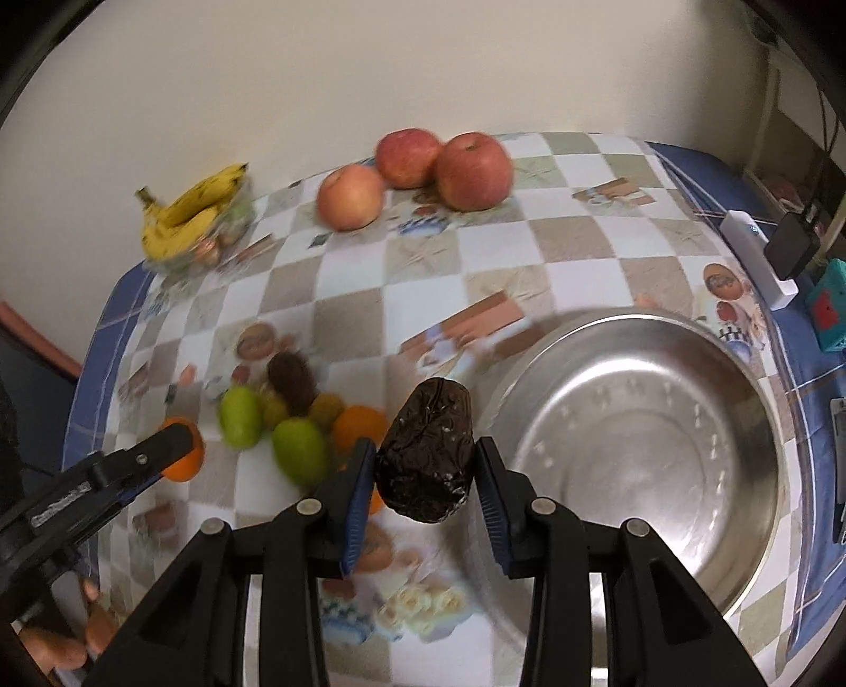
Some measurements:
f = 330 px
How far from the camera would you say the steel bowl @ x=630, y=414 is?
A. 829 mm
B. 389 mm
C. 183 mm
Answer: C. 183 mm
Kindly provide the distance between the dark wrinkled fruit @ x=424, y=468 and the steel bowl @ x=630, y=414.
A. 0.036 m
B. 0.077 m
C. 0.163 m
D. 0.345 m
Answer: C. 0.163 m
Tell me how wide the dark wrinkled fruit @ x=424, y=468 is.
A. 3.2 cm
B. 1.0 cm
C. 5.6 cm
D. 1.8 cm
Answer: A. 3.2 cm
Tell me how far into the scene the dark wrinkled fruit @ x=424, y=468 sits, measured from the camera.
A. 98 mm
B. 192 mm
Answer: A. 98 mm
